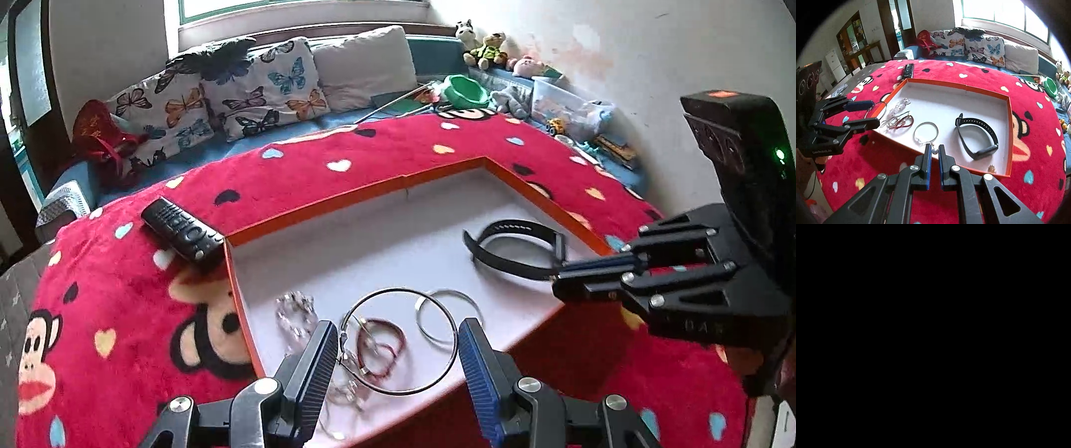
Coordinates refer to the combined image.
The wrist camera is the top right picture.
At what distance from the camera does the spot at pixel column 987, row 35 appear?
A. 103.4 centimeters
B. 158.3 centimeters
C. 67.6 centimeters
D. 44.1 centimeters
A.
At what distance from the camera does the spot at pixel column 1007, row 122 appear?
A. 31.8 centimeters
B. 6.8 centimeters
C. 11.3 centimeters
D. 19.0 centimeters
D.
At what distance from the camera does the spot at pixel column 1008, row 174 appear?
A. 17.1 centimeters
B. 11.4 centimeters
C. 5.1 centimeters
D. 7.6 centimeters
B.
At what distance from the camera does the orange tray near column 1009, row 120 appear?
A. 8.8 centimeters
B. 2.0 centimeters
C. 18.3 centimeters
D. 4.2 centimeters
C.
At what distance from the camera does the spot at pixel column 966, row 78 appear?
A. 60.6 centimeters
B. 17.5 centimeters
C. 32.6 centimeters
C.
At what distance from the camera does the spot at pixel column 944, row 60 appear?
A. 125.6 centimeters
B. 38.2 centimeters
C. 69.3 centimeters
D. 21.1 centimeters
A.
